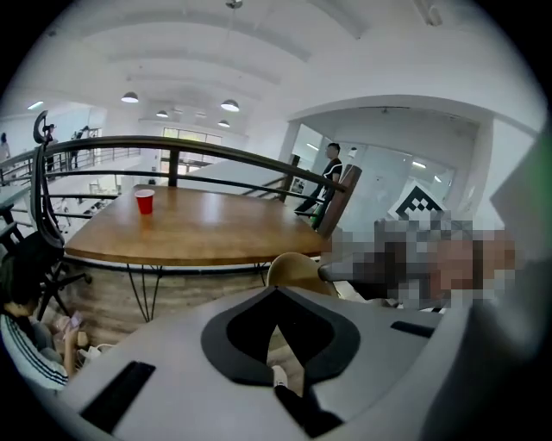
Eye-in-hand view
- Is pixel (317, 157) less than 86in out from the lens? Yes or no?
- no
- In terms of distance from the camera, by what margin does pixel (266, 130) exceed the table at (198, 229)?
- about 140.7in
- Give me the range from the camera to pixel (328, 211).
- about 62.7in
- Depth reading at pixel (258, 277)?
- about 47.2in
